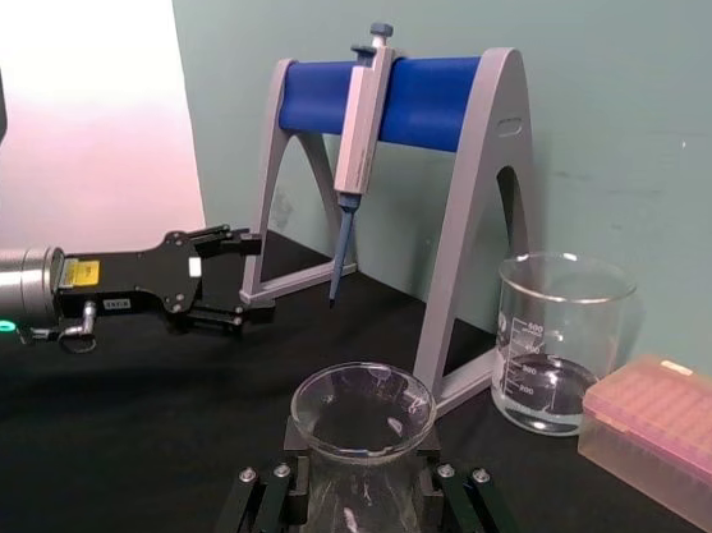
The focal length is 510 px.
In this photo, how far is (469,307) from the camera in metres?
0.547

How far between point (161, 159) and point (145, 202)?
97 millimetres

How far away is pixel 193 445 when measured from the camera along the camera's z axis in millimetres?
373

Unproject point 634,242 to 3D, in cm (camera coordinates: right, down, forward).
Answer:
(21.4, -1.9, 39.4)

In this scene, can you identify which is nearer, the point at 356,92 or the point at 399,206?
the point at 356,92

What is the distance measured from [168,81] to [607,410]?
96.2 centimetres

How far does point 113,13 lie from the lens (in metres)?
0.895

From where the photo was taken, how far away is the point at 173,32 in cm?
96.3

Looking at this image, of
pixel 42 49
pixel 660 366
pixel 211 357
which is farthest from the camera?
pixel 42 49

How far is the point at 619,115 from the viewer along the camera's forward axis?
37.9 centimetres

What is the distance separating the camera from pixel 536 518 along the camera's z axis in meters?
0.314

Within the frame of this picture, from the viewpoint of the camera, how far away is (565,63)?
40.0 centimetres

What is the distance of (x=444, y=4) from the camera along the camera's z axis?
47.3 centimetres

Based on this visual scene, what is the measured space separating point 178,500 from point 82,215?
0.814 m

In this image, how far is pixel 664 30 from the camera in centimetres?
34.2

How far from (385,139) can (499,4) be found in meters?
0.151

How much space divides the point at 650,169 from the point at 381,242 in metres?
0.328

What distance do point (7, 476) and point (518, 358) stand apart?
379mm

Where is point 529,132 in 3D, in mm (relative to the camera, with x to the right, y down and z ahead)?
(127, -98, 374)

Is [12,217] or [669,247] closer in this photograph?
[669,247]

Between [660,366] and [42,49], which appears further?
[42,49]

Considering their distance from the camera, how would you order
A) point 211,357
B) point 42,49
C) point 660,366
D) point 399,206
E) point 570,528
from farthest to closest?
point 42,49, point 399,206, point 211,357, point 660,366, point 570,528

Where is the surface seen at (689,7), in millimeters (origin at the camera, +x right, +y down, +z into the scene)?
(212, -165, 329)
